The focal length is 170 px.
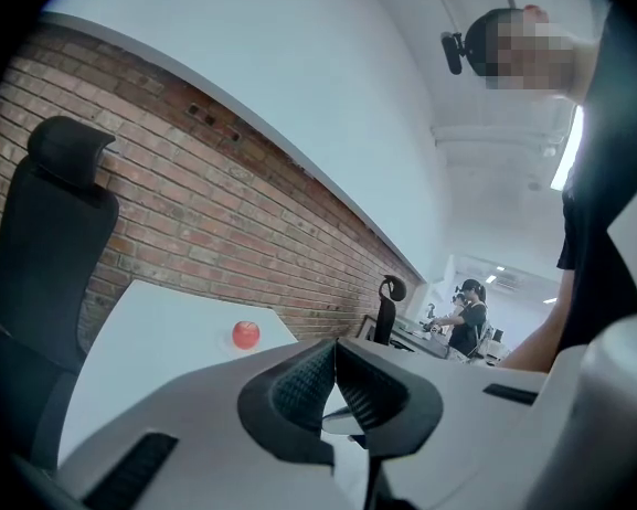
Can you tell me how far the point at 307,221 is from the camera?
2.853 feet

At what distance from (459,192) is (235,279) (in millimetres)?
3534

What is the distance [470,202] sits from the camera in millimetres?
2348

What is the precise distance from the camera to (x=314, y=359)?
0.272 feet

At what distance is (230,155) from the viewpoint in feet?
1.836

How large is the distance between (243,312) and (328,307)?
657 mm

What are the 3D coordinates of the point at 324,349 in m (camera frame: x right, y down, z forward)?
(0.003, 0.057, 0.093)

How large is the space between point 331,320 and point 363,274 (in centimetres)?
46.3

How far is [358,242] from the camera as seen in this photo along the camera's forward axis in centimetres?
119.7

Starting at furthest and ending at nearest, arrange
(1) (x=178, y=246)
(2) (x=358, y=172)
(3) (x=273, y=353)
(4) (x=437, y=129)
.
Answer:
(4) (x=437, y=129) → (2) (x=358, y=172) → (1) (x=178, y=246) → (3) (x=273, y=353)

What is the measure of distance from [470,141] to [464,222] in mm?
1726

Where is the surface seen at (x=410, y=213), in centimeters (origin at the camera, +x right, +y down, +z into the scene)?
(82.5, -37.8, 135.6)

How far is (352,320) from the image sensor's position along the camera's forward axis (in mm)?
1462

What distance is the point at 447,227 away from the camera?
2565mm

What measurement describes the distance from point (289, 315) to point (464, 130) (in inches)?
91.92

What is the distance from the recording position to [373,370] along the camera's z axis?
0.227ft

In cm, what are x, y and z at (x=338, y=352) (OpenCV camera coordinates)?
(1.2, 6.3, 9.8)

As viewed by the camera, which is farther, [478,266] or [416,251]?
[478,266]

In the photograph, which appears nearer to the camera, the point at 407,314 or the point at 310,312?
the point at 310,312

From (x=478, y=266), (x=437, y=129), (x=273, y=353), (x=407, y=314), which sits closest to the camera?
(x=273, y=353)

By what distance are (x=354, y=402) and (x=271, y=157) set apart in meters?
0.810

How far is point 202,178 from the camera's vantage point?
0.526 meters

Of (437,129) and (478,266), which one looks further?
(478,266)
